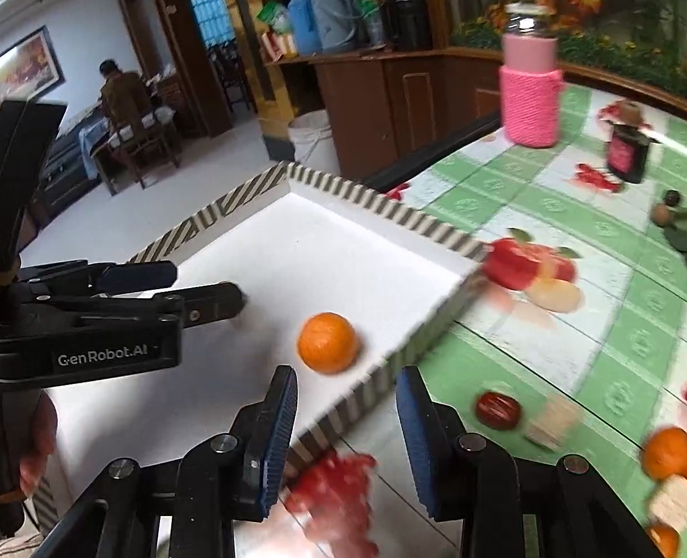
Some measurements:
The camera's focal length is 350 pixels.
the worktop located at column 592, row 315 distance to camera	7.8 inches
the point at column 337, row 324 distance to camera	7.5 inches
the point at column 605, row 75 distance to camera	28.2 inches
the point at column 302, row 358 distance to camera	7.7 inches
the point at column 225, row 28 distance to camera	144.2 inches
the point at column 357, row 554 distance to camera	5.2 inches
